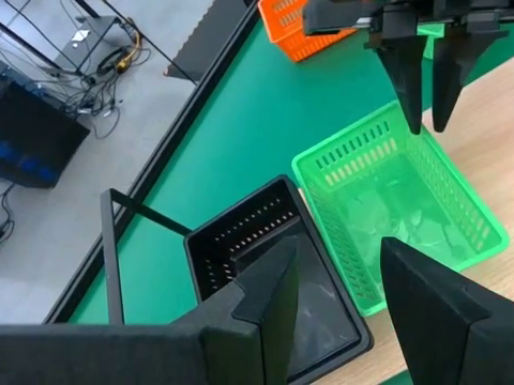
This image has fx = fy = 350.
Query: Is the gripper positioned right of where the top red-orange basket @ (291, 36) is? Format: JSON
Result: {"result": true}
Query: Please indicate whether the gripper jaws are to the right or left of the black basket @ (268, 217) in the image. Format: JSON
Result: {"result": "right"}
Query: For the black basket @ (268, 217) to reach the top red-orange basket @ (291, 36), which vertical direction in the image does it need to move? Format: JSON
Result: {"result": "up"}
